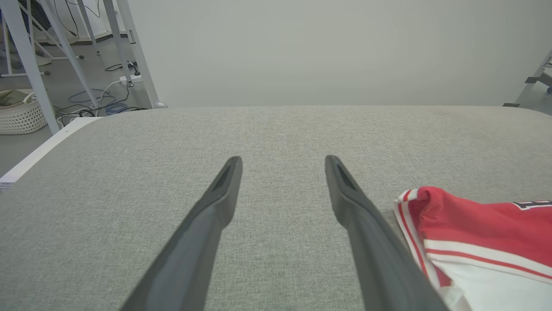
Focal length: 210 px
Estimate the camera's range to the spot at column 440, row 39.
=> about 544 millimeters
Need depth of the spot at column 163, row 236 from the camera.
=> about 197 millimeters
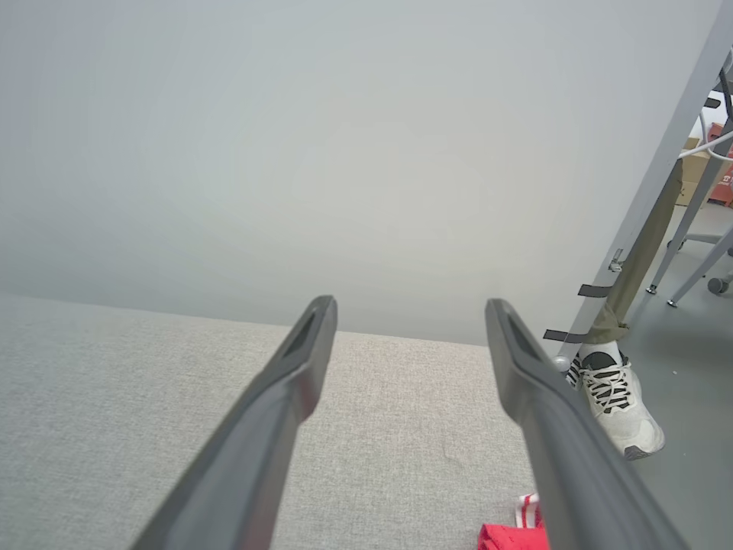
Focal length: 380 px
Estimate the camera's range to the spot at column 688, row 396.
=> about 1054 millimeters
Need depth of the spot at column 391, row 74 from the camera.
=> about 420 millimeters
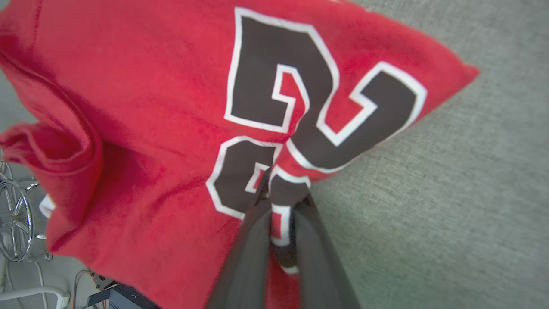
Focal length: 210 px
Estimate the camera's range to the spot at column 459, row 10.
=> about 76 millimeters
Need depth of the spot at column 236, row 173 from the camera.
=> about 98 millimeters
